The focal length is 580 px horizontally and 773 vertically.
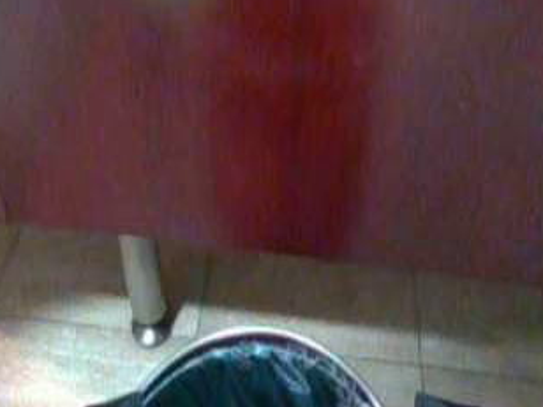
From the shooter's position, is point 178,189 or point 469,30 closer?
point 469,30

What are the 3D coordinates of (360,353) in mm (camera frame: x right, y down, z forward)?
(120, 153, 781)

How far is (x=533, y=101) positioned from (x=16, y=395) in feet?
2.192

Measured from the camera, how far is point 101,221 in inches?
24.41

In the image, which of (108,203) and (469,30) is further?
(108,203)

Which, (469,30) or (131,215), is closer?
(469,30)

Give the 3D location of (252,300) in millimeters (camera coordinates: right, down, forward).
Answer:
(-28, 104, 818)

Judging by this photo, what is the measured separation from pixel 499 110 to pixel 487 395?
364mm

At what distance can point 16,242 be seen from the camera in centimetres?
87.9

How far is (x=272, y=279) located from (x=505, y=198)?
0.367 metres

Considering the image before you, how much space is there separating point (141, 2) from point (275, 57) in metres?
0.117

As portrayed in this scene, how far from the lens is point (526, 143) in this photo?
1.695 ft

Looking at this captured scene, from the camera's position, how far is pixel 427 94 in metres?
0.499

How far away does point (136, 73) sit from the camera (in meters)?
0.514

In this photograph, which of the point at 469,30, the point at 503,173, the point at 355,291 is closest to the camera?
the point at 469,30

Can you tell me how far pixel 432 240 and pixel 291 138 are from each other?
17.3 cm

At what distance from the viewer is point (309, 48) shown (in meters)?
0.486

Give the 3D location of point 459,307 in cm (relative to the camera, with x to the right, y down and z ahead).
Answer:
(26.5, 11.1, 82.0)

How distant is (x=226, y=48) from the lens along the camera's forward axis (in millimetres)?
493

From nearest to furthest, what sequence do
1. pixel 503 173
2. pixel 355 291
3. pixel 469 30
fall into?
pixel 469 30 → pixel 503 173 → pixel 355 291

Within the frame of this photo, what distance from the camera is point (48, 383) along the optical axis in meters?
0.757

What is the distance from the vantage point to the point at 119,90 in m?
0.525

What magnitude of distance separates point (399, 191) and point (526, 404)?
34.3 cm
